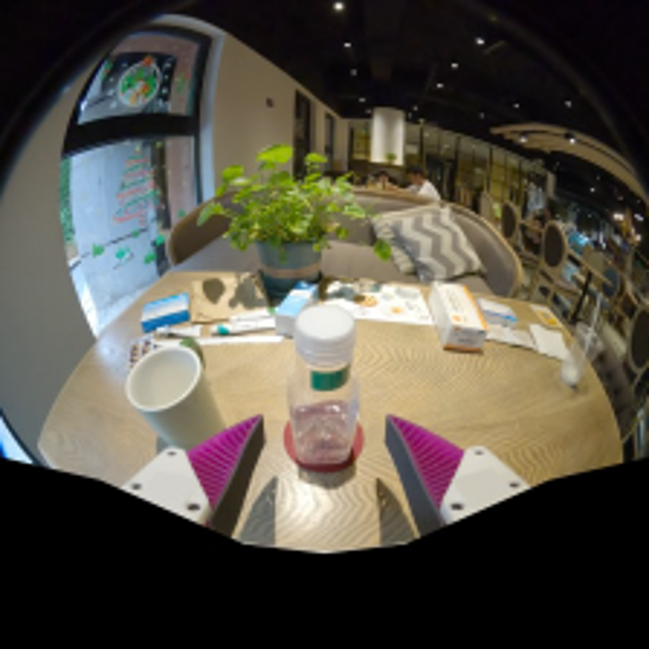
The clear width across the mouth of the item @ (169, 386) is 8.0 centimetres.
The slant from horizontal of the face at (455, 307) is 1 degree.
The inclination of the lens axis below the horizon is 36 degrees.
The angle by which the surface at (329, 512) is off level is 0 degrees.
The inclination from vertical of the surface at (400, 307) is 89 degrees.
